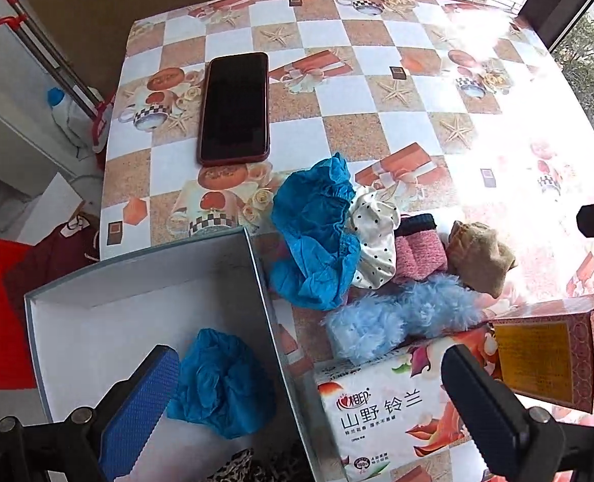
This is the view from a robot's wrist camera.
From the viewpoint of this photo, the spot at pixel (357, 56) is thirty-six centimetres away.
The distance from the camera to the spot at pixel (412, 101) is thirty-four centimetres.
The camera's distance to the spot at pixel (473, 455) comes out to twenty-three centimetres.
